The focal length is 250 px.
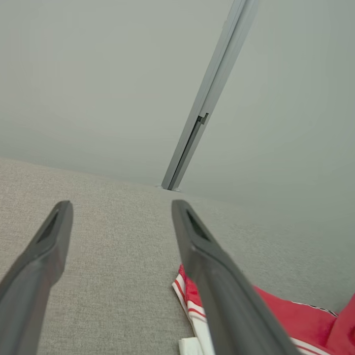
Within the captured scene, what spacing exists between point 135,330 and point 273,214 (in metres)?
0.47

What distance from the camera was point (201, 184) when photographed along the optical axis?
0.90m

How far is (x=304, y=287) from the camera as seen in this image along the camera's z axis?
1.230ft

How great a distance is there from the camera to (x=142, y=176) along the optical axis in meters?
0.80

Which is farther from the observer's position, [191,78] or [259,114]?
[259,114]

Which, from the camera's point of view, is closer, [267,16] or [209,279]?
[209,279]

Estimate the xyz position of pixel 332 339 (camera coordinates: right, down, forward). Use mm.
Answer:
(161, 170, 291)

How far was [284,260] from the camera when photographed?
421mm

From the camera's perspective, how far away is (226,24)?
0.66m

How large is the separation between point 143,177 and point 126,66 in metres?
0.34

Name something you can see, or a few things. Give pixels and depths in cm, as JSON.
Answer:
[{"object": "pale grey wall", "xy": [57, 72], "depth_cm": 58.4}]

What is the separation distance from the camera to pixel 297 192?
1.01 metres

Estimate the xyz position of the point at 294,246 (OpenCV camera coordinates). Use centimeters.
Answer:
(20.2, 12.1, 48.9)

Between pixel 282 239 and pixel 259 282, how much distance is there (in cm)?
17.2

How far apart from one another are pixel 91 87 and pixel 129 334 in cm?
58.6

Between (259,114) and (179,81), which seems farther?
(259,114)

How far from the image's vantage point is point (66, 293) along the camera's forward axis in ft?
0.71

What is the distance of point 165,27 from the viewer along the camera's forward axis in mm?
618
